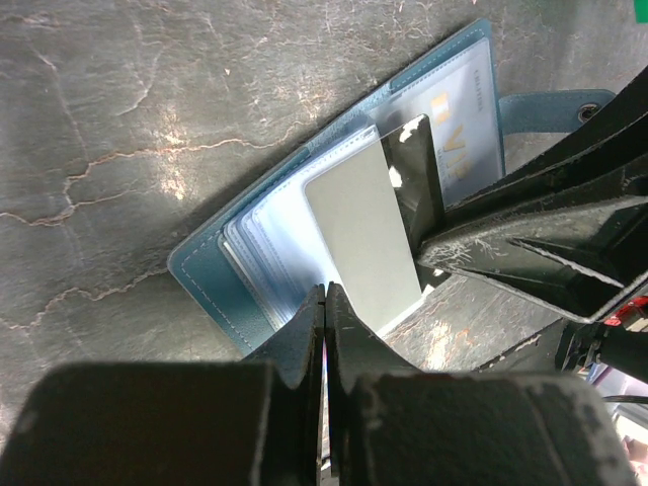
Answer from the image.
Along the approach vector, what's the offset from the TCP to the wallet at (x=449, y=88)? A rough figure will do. 0.07 m
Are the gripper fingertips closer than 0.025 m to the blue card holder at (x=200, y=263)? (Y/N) N
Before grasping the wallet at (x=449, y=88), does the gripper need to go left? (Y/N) N
